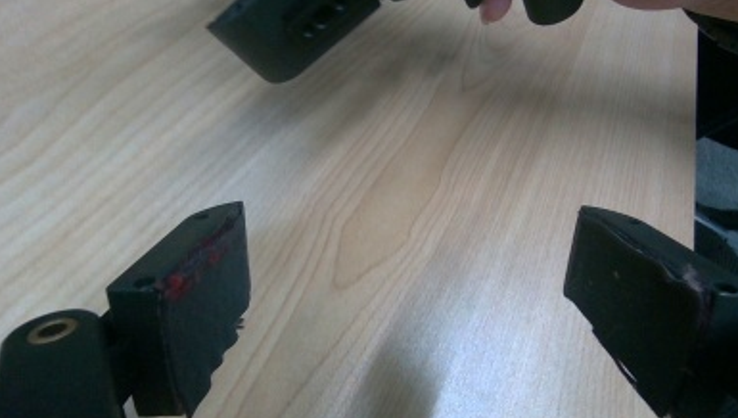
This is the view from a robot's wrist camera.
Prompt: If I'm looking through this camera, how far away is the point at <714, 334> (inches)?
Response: 2.5 inches

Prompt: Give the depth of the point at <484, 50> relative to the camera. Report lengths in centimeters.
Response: 23.5 centimeters

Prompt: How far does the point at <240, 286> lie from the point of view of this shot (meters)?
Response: 0.091 meters

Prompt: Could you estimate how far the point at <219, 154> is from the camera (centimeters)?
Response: 15.6 centimeters

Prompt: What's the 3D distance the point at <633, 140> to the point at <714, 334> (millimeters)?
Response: 187 millimeters

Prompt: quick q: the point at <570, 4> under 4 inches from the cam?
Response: No

